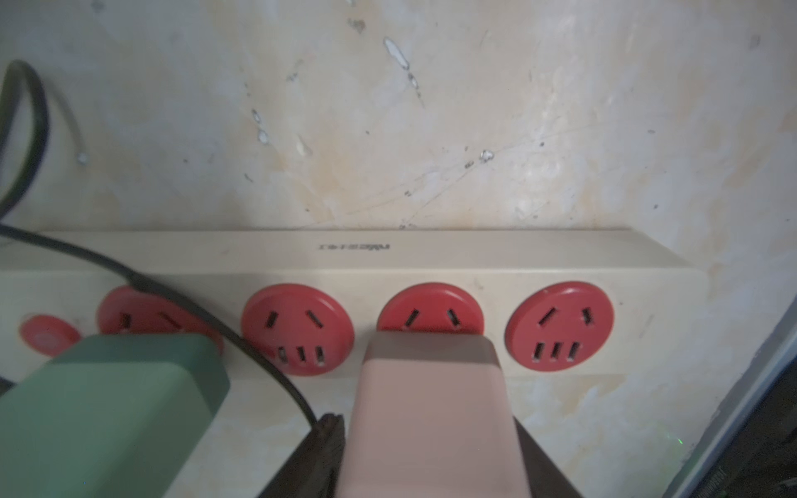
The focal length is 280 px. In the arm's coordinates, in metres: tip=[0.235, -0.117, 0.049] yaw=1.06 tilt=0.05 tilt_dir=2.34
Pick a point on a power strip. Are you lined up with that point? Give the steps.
Power strip: at (361, 267)
Spot straight below the gripper: (406, 338)
Gap right in the picture: about -0.014 m
Gap up in the picture: about 0.049 m
Picture right, in the arm's axes = (cos(yaw), sin(yaw)) = (cos(1.06), sin(1.06)) = (0.489, 0.872)
Picture up, in the arm's axes = (-sin(yaw), cos(yaw)) = (-0.872, 0.489)
Move = gap right * picture right + gap up * picture up = -0.014 * (0.489, 0.872) + 0.049 * (-0.872, 0.489) = (-0.050, 0.012) m
Goal = tip + move = (0.235, -0.117) + (-0.050, 0.012) = (0.185, -0.105) m
Distance to move = sqrt((-0.050)^2 + 0.012^2) = 0.051 m
Lined up (within 0.02 m)? 0.051 >= 0.02, so no
